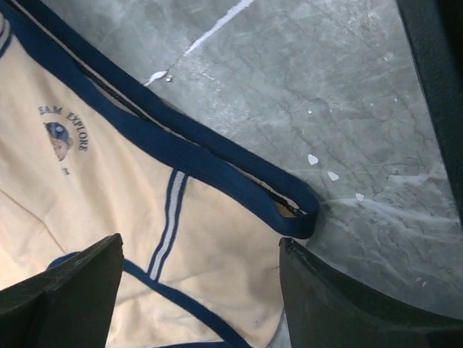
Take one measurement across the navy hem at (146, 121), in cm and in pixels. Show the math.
True span ~ 2.6 cm
Endpoints: (132, 143), (161, 101)
Span in pixels = sqrt((161 - 132)**2 + (143 - 101)**2) = 51 px
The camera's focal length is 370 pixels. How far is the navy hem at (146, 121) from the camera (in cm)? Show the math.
Depth = focal length * true span / span in pixels = 370 * 2.6 / 51 = 18.9 cm
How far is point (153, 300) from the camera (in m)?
0.22
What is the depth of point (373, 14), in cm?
13.0
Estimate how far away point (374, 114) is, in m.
0.14
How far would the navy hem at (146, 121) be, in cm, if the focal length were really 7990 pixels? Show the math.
Depth = focal length * true span / span in pixels = 7990 * 2.6 / 51 = 407.3 cm
